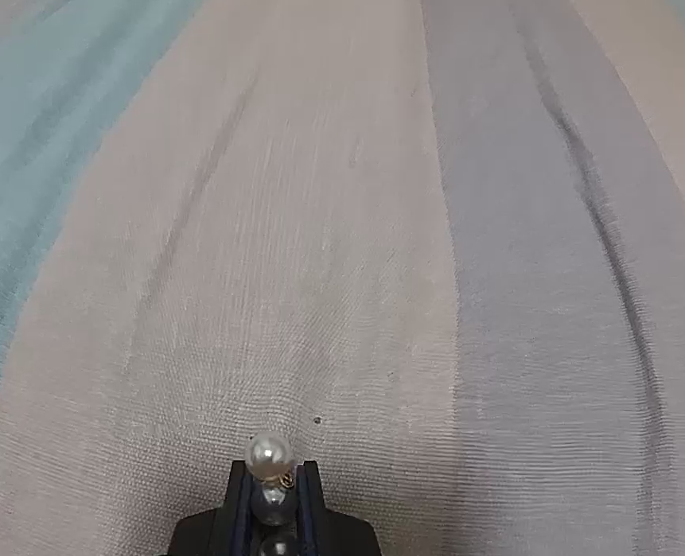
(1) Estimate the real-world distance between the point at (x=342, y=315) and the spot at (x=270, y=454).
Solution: Approx. 5.1cm
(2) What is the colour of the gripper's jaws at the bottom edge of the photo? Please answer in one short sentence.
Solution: The gripper's jaws are black.
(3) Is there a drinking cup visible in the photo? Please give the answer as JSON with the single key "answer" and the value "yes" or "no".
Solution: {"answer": "no"}
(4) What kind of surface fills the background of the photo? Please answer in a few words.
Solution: A striped fabric surface.
